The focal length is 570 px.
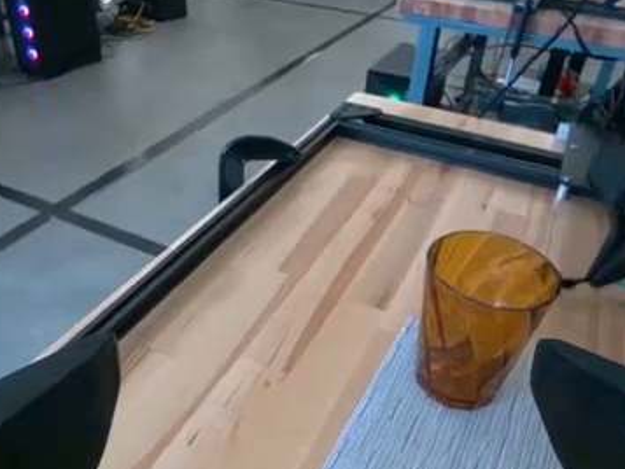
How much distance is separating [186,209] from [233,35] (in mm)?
2505

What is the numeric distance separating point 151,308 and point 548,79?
2928 mm

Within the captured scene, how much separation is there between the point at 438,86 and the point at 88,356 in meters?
2.147

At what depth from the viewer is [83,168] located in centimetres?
255.4

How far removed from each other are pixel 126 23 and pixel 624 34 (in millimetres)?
3721

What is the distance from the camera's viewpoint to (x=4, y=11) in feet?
10.926

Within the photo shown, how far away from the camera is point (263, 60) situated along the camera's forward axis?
3941 mm

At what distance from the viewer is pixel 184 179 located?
254.4 centimetres

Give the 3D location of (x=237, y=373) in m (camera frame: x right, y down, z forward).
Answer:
(-0.062, 0.115, 0.459)

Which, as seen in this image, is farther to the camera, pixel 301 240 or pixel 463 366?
pixel 301 240

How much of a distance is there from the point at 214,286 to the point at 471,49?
8.417ft

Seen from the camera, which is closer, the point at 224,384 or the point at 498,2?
the point at 224,384

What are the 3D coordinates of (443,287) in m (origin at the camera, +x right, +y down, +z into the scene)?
(0.089, 0.037, 0.388)

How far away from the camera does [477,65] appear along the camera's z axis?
8.783 feet

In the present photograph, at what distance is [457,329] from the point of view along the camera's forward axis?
39.6 cm

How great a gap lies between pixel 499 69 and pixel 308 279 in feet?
7.863

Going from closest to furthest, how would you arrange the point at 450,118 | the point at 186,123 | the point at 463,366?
the point at 463,366 → the point at 450,118 → the point at 186,123

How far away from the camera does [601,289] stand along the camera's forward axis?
0.589 meters

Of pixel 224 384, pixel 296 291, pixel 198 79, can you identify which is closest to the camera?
pixel 224 384

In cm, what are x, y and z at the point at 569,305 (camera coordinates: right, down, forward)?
(25.3, 7.1, 56.4)

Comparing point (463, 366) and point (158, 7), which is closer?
point (463, 366)

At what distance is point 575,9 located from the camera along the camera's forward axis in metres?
1.624

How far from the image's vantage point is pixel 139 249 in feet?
6.817
